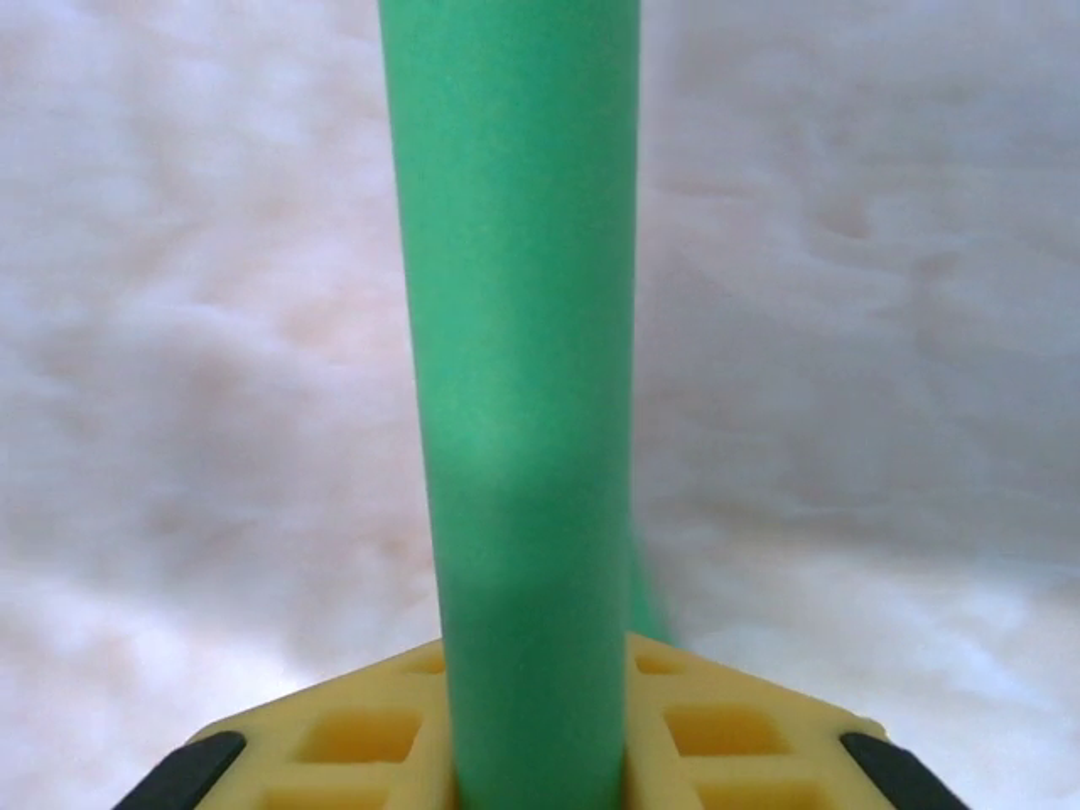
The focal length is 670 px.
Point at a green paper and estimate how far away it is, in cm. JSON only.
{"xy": [512, 93], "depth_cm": 4.1}
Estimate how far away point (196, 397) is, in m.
0.227
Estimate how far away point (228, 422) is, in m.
0.220
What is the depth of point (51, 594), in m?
0.253
